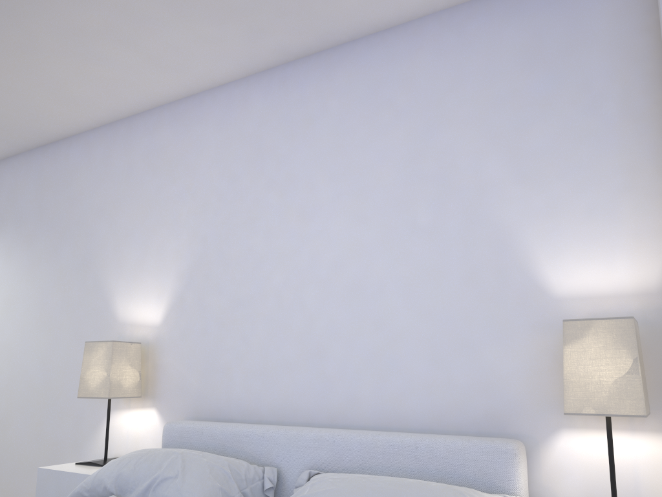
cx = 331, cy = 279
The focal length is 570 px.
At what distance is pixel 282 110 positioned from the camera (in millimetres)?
2725

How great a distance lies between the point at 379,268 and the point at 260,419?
0.86 meters

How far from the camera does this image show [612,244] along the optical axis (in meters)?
1.89

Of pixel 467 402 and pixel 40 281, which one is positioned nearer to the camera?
pixel 467 402

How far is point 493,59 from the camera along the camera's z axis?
86.8 inches

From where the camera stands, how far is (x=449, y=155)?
7.36 ft

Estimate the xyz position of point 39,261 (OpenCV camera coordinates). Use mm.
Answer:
(-1827, -114, 3583)

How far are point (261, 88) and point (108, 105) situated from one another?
38.5 inches

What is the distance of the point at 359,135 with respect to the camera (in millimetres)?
2473

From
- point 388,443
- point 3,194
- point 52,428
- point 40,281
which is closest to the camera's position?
point 388,443

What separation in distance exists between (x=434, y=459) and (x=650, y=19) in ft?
5.41

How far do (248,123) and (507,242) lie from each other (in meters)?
1.43

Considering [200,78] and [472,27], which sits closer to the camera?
[472,27]

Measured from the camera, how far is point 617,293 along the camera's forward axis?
6.11 feet

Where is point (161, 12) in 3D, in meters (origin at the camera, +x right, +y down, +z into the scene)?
(-0.70, -1.11, 2.38)

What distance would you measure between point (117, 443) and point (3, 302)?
145 cm

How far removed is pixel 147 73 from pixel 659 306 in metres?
2.47

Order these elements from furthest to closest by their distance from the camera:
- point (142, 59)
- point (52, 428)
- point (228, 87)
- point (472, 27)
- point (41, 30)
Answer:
point (52, 428)
point (228, 87)
point (142, 59)
point (41, 30)
point (472, 27)

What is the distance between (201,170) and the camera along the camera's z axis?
9.68 feet

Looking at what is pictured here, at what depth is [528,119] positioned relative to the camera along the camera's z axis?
2100 mm

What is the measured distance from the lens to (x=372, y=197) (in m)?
2.40

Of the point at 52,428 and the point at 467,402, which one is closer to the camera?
the point at 467,402

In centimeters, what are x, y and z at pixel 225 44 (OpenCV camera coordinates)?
(-48, -107, 260)
